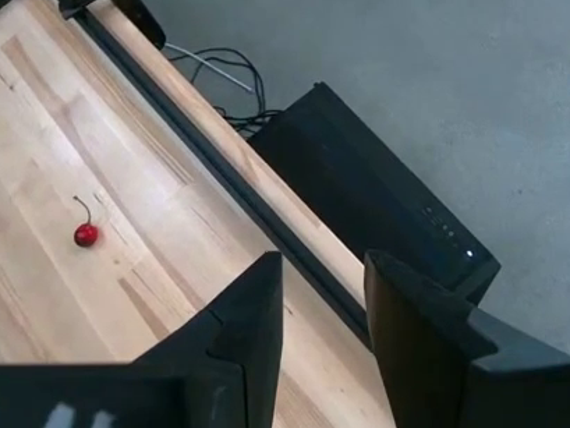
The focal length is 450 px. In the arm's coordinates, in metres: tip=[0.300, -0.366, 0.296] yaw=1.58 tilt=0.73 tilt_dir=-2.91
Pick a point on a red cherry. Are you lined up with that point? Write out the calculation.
Red cherry: at (85, 234)
Going straight down, the gripper lands at: (365, 332)
Gap right in the picture ≈ -0.273 m
Gap up in the picture ≈ 0.096 m
Picture right, in the arm's axes = (cos(yaw), sin(yaw)) = (cos(1.58), sin(1.58)) = (-0.009, 1.000)
Picture up, in the arm's axes = (-sin(yaw), cos(yaw)) = (-1.000, -0.009)
Move = gap right × picture right + gap up × picture up = -0.273 × (-0.009, 1.000) + 0.096 × (-1.000, -0.009) = (-0.094, -0.274) m
New position = tip + move = (0.300, -0.366) + (-0.094, -0.274) = (0.206, -0.640) m
Length of the move = √((-0.094)² + (-0.274)²) = 0.290 m
Lined up (within 0.02 m)? 0.290 ≥ 0.02, so no
